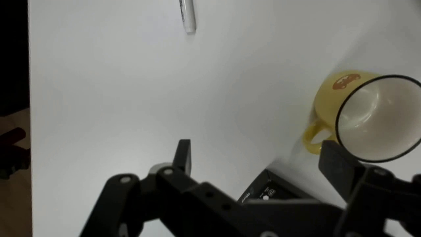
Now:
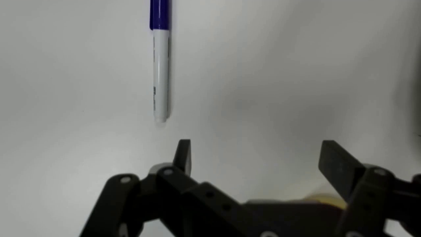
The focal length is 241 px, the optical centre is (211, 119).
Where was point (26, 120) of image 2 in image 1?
[78, 61]
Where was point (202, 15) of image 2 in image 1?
out of view
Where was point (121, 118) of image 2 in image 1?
[156, 40]
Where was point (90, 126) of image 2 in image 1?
[131, 54]
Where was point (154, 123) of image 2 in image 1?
[184, 38]
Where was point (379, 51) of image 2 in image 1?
out of view
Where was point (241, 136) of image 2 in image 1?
[261, 32]
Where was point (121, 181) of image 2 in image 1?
on the gripper
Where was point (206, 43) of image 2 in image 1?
out of view
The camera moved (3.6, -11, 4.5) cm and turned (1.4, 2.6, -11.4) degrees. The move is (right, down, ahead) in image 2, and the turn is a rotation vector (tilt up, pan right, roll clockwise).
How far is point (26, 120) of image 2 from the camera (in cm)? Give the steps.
Match in image 1: (78, 61)
Lens distortion: small
With the camera's turn undone = (78, 61) rotated by (-1.4, -2.6, 11.4) degrees = (78, 39)
Parallax in y = 39 - 120 = -81 px
Pixels from centre = 39 - 119 = -80 px
Depth = (focal length × move down - pixels from centre × move ahead) / parallax = (241 × (-11) - (-80) × 4.5) / (-81) = (-2651 - (-360)) / (-81) = -2291 / (-81) = 28.3 cm
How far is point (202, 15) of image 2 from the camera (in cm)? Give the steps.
Match in image 1: out of view, so can't triangulate
Depth ≈ 23.9 cm
